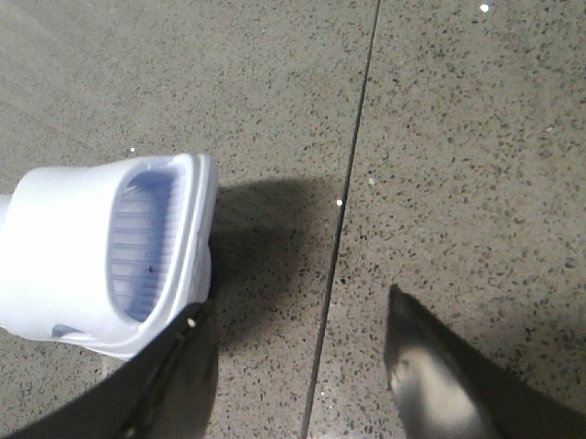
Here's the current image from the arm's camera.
[request] Of the surface at (298, 271) and the surface at (263, 34), is the latter farther from the camera? Write 1 for yes and 0 for no.
[reply] 1
[request] What's the range from the camera to the surface at (70, 355) (centimetres)? Just the number.
[reply] 31.7
[request] Compared with the surface at (314, 425), is the surface at (333, 59) farther from the camera? Write 1 for yes and 0 for no.
[reply] 1
[request] Depth estimate for the surface at (382, 308), please. I need it in centimetres. Just the number.
[reply] 21.0
[request] Please give distance of the surface at (472, 48) from the surface at (382, 308). I need it in centimetres. Just the number.
[reply] 14.6
